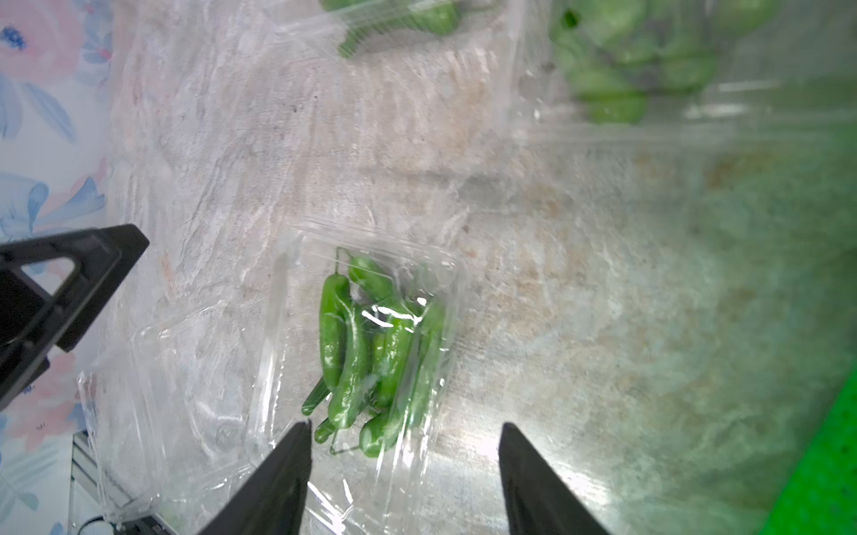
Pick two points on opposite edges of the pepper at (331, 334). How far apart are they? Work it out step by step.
Real size ≈ 7.7 cm
Edge pixels: (326, 383), (338, 274)
Size in pixels = √((338 - 326)² + (383 - 274)²) = 110 px
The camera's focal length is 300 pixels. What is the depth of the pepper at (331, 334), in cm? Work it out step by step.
Depth = focal length · real size / size in pixels = 300 · 7.7 / 110 = 21.0 cm
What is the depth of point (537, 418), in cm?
19.4
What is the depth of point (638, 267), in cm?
17.1
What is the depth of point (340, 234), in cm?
26.5
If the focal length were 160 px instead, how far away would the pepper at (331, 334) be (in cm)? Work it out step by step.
Depth = focal length · real size / size in pixels = 160 · 7.7 / 110 = 11.2 cm
